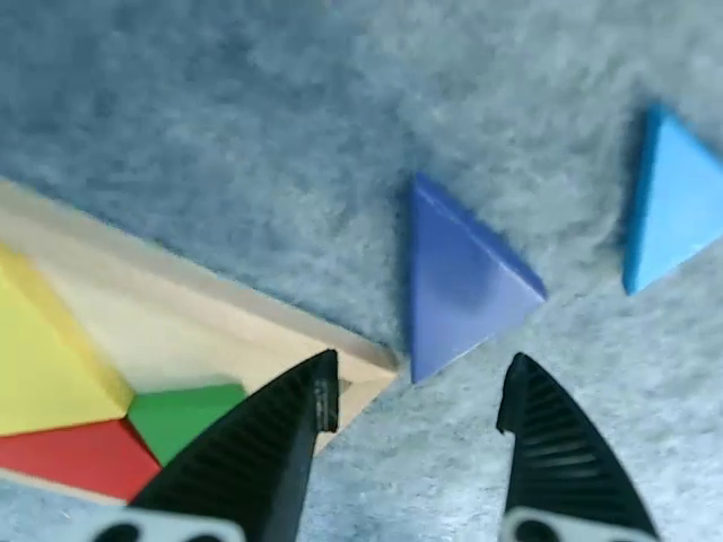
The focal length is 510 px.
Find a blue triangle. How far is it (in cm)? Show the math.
Location: (476, 290)
Endpoints: (411, 278), (539, 278)
Apparent size = 539 − 411 = 128 px
True size ≈ 3.4 cm
Distance = focal length × true size ÷ apparent size = 510 × 3.4 ÷ 128 = 13.5 cm
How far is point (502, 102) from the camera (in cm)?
10.6
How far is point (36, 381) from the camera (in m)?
0.144
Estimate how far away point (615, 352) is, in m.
0.153
